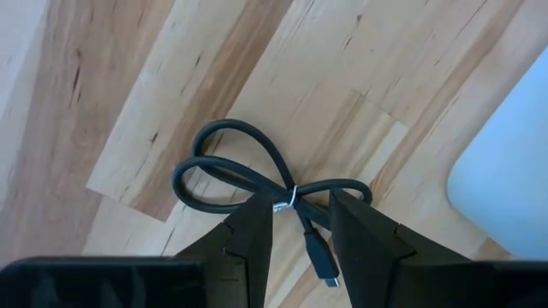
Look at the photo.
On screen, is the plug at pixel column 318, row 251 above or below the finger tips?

In the picture, the plug at pixel column 318, row 251 is below the finger tips.

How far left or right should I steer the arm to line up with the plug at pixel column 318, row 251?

0.5 inches to the right, approximately.

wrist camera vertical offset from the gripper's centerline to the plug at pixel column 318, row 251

Just 1.9 inches down.

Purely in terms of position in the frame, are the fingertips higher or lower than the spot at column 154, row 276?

In the frame, the fingertips appear higher than the spot at column 154, row 276.

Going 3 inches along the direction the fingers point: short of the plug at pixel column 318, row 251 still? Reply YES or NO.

NO

